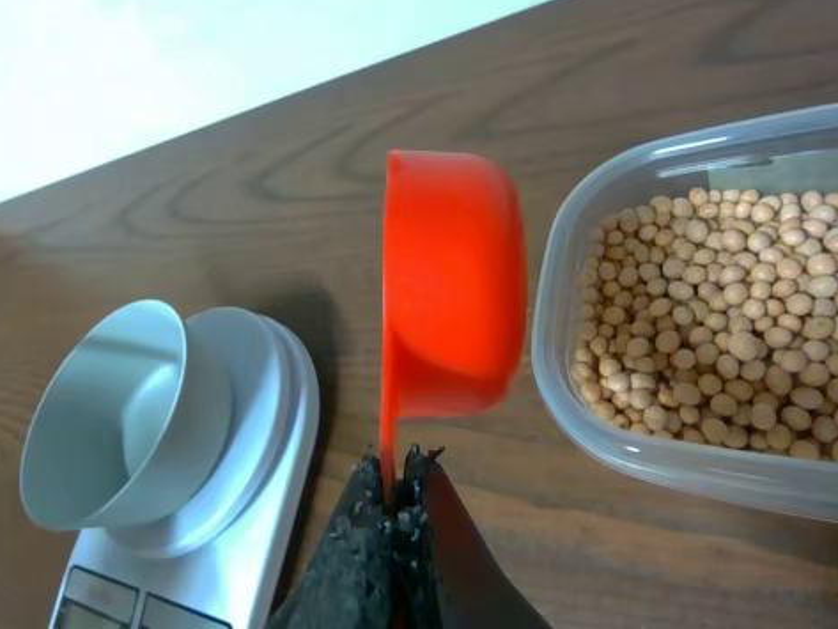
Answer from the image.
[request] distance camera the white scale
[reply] ~28.6cm
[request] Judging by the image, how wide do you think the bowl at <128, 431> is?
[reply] ~11.2cm
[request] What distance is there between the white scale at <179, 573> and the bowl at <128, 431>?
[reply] ~9.0cm
